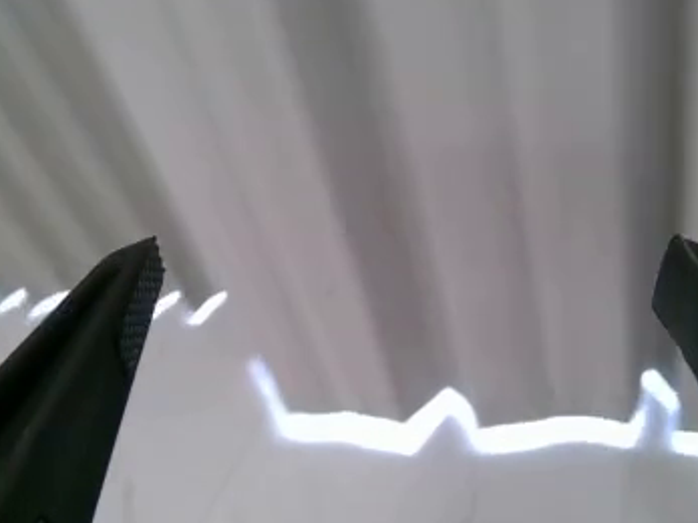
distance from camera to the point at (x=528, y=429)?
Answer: 1.187 meters.
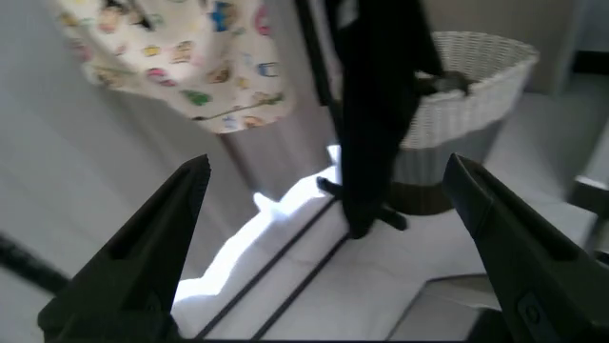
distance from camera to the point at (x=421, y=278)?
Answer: 0.877 meters.
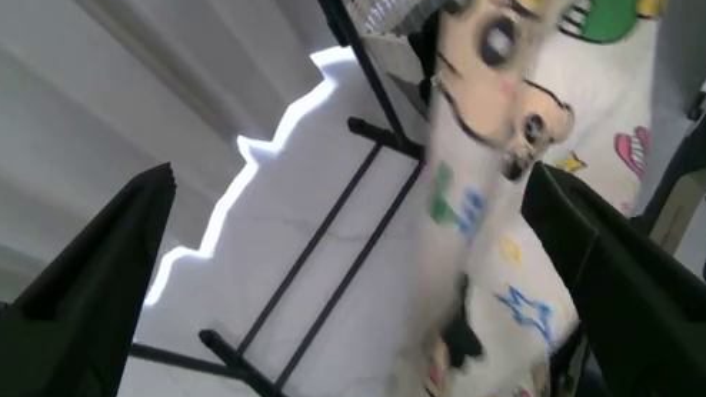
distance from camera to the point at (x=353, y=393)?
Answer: 1.027 meters.
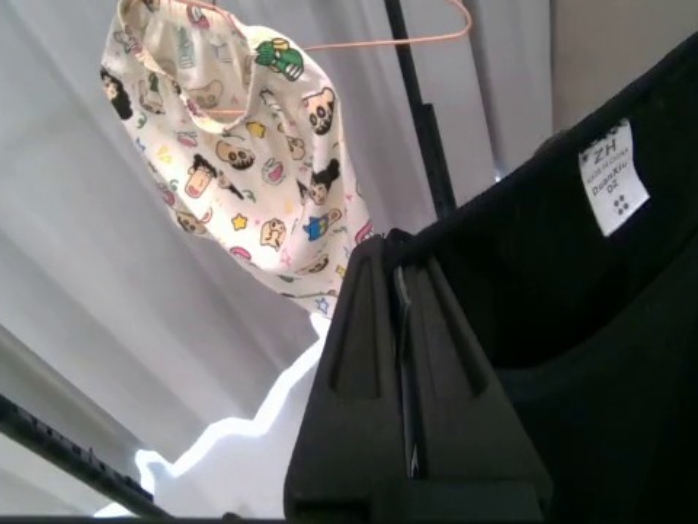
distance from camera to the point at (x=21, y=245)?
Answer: 0.789 meters.
